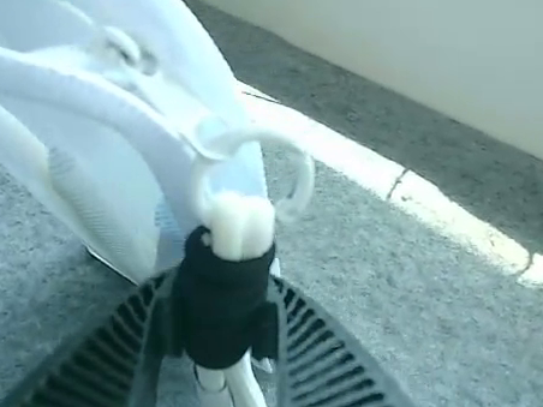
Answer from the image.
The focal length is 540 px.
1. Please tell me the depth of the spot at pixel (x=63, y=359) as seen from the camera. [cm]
About 8.9 cm from the camera.
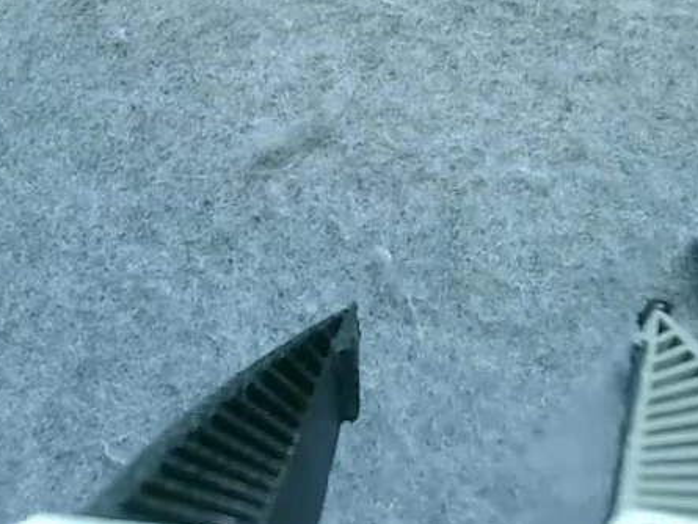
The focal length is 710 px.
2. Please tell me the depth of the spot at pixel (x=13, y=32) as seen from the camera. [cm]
About 24.7 cm from the camera.
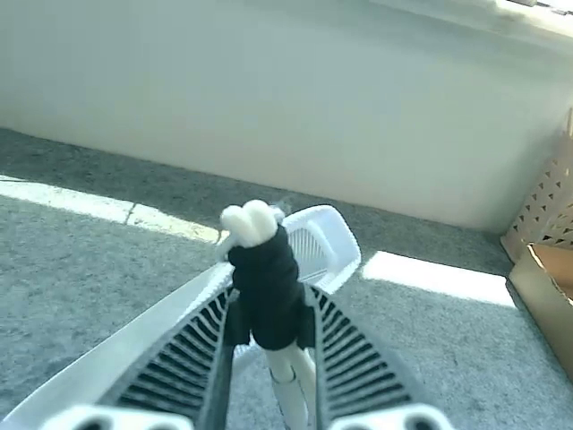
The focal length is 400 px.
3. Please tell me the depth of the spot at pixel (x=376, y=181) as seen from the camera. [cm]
About 52.2 cm from the camera.
